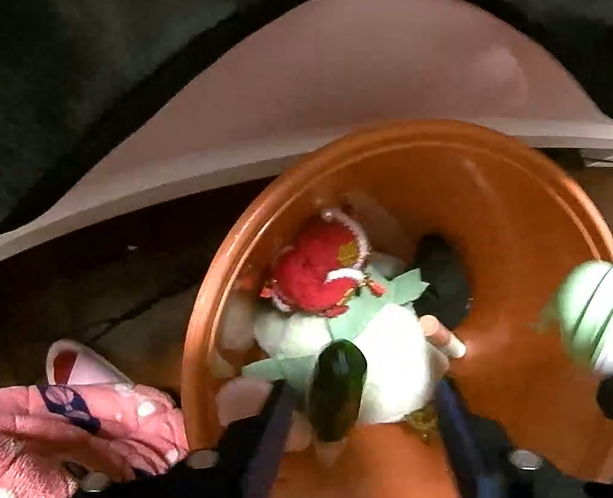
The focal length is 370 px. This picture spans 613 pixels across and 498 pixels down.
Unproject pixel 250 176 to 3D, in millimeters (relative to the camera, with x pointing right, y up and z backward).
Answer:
(-45, 57, -288)

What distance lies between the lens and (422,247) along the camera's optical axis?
0.911ft

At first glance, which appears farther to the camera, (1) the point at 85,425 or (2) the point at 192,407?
(1) the point at 85,425

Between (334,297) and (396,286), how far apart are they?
5.3cm

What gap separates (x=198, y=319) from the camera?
0.131 m

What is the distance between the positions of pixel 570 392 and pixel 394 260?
0.508ft

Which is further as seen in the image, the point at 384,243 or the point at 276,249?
the point at 384,243

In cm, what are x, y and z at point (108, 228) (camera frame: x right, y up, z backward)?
(-22.6, 3.0, -38.2)

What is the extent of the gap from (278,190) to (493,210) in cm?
14.4

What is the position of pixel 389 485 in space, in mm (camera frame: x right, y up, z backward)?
(57, -172, -228)

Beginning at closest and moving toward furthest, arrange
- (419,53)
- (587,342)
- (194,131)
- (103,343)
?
(587,342) < (419,53) < (194,131) < (103,343)

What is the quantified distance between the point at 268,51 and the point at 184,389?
0.454 ft

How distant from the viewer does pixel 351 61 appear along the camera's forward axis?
0.163 meters

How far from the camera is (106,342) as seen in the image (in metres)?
0.371

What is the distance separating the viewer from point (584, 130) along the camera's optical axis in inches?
11.98

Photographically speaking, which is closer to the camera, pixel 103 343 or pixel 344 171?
pixel 344 171

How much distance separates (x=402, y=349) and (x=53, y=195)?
213 mm

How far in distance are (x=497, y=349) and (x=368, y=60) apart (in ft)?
0.823

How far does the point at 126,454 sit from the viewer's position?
0.204 meters

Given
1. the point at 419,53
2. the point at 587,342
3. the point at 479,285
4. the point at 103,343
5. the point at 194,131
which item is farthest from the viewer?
the point at 103,343

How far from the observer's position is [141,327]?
376 millimetres

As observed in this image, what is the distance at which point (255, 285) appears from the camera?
0.198 meters

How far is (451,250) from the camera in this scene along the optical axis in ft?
0.919
